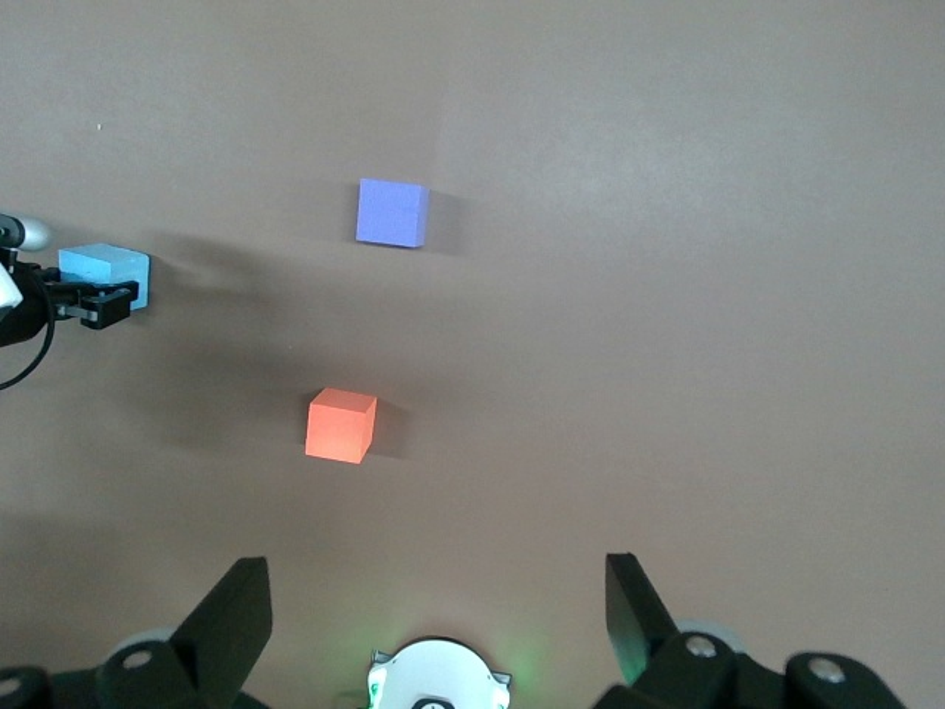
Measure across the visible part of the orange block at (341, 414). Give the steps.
True size ~ 7.7 cm
Opposite edges: (334, 458), (346, 391)
Size in the image = sqrt((346 - 334)**2 + (458 - 391)**2) = 68 px
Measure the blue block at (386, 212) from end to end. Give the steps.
True size ~ 6.5 cm
Opposite edges: (359, 210), (425, 216)
Size in the image = sqrt((425 - 359)**2 + (216 - 210)**2) = 66 px
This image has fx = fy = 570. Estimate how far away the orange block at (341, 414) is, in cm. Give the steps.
Distance = focal length * true size / size in the image = 570 * 7.7 / 68 = 64.5 cm
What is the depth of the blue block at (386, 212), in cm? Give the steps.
Distance = focal length * true size / size in the image = 570 * 6.5 / 66 = 56.1 cm
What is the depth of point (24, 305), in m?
0.498
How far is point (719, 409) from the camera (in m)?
0.646
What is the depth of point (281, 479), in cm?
70.8
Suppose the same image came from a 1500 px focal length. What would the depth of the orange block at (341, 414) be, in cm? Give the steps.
Distance = focal length * true size / size in the image = 1500 * 7.7 / 68 = 169.9 cm
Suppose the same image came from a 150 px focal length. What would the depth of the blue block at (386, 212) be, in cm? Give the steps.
Distance = focal length * true size / size in the image = 150 * 6.5 / 66 = 14.8 cm
